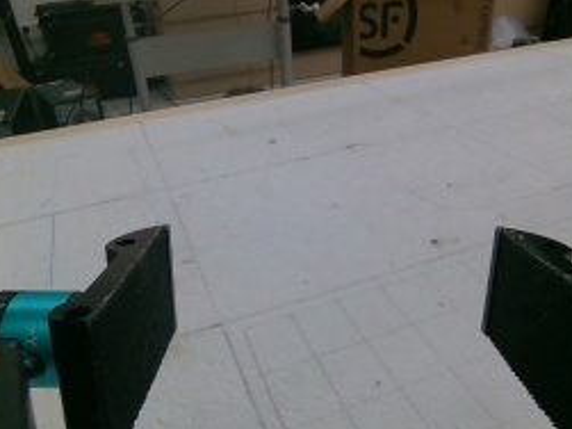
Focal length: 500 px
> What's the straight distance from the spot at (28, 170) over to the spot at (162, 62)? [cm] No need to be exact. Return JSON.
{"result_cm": 160}
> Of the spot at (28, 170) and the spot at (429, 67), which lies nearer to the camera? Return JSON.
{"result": "spot at (28, 170)"}
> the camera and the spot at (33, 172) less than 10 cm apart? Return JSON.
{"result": false}
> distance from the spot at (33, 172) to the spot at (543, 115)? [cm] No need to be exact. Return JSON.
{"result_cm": 36}
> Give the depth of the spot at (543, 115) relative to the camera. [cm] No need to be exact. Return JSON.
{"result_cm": 36}
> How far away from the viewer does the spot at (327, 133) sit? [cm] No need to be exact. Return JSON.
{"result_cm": 35}
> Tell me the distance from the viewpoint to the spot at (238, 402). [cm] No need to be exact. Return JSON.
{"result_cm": 16}
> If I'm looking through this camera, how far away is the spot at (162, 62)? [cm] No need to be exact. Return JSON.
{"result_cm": 182}
